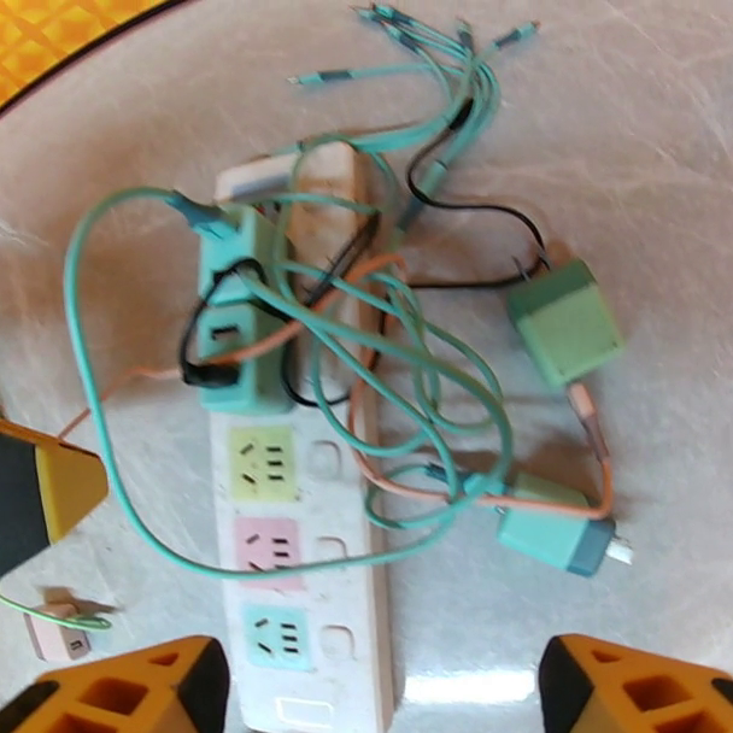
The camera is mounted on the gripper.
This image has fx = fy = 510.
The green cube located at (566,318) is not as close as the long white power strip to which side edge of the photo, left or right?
Left
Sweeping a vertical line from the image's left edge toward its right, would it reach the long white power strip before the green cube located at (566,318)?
Yes
